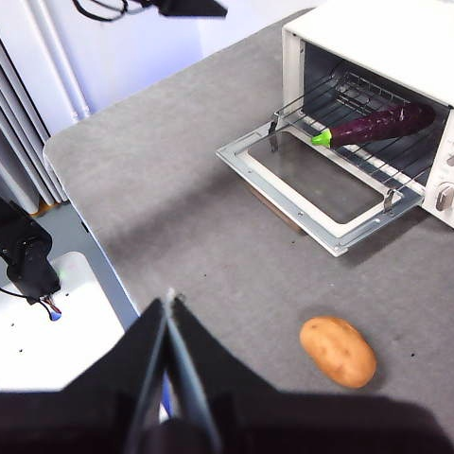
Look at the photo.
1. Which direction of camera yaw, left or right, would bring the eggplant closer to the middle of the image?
Right
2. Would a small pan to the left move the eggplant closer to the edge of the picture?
Yes
